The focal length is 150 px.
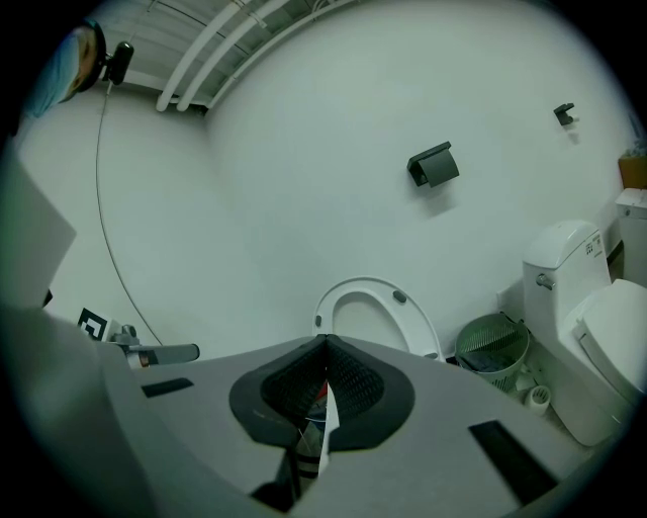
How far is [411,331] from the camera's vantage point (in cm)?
36.8

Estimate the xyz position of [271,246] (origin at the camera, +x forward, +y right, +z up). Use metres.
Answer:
(0.919, -0.340, 0.084)

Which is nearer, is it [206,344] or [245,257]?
[206,344]

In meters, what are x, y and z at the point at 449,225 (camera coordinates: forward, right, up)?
(0.549, 0.534, 0.151)

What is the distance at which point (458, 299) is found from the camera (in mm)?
587

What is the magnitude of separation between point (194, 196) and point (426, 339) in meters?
1.34

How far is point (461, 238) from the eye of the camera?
538 millimetres

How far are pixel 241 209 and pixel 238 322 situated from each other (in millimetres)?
733

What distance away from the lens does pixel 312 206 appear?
76.5cm

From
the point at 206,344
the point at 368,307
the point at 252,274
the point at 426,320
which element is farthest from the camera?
the point at 252,274

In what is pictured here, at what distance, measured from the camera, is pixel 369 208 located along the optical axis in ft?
2.18

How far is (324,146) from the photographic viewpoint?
668mm

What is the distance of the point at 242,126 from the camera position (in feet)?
2.68

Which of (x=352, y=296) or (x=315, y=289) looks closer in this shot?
(x=352, y=296)

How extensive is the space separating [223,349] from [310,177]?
97.0 centimetres

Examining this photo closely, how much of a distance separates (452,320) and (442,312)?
0.08m

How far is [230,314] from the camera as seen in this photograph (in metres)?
0.72

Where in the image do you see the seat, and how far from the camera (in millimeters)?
[411,314], 367 millimeters
